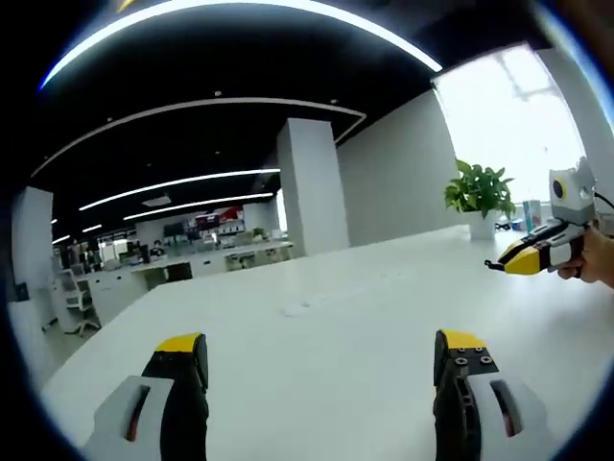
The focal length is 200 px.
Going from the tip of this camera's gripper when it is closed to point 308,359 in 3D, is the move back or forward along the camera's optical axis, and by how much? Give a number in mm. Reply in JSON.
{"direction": "forward", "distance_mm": 63}

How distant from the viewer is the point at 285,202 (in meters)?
2.933

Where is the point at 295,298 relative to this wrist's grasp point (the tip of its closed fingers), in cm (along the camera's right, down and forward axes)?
(-3.6, 6.3, 26.1)

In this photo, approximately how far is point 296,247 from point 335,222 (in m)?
0.624

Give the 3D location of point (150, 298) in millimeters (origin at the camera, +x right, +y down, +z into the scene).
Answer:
(-502, 177, 446)

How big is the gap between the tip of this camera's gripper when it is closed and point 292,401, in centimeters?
8.3

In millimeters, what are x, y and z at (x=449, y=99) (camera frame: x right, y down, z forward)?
(1709, -1789, 1695)

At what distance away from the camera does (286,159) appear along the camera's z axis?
8.997ft

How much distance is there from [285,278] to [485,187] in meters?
0.831

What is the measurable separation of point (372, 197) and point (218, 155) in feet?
10.292

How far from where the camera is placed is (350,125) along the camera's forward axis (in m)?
3.154

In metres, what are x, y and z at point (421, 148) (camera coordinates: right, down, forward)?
(1.440, -1.239, 2.289)

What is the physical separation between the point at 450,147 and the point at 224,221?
490.0 centimetres

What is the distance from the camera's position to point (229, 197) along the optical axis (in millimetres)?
5050

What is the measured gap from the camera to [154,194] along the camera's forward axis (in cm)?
385.7

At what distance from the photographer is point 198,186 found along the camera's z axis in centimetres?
440.7

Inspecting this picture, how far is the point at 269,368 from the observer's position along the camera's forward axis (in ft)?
0.576

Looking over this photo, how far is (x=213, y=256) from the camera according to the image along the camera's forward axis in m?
1.813

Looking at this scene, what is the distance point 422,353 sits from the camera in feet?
0.517

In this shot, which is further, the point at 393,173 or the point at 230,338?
the point at 393,173

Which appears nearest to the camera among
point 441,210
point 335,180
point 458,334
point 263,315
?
point 458,334

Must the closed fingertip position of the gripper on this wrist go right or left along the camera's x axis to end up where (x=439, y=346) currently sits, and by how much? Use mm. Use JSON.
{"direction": "right", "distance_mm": 67}

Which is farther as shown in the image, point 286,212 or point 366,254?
point 286,212

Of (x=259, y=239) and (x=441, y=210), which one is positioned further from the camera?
(x=259, y=239)

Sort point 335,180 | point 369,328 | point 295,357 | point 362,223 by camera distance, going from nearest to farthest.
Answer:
1. point 295,357
2. point 369,328
3. point 335,180
4. point 362,223

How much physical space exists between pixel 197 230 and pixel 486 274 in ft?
17.208

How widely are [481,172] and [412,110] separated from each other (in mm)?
2374
